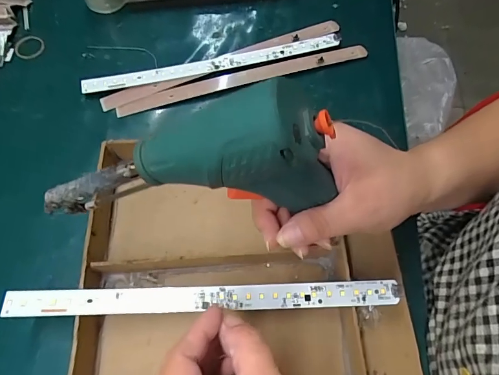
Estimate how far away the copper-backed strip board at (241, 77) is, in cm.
40.2
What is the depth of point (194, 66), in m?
0.401
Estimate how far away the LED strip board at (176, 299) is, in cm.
27.2
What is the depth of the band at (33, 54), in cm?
41.9
